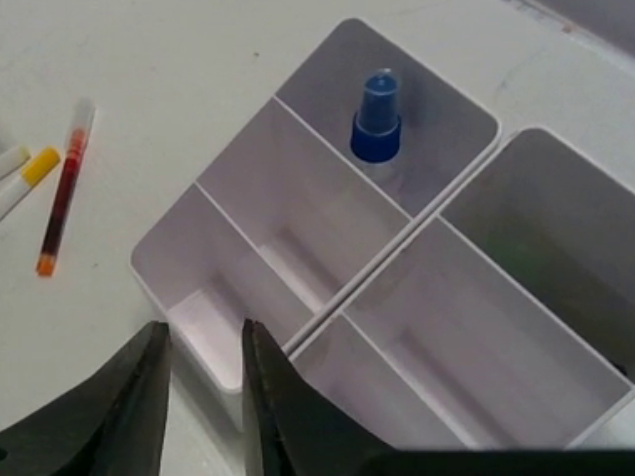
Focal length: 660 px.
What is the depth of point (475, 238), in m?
0.298
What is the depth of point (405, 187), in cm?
31.8
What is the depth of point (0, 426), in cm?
36.0
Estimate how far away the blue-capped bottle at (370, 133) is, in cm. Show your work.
Physical size ≈ 2.1 cm
Edges: (351, 133), (400, 133)
Apparent size = 400 - 351 = 49 px
Distance = focal length × physical size / apparent size = 660 × 2.1 / 49 = 28.3 cm
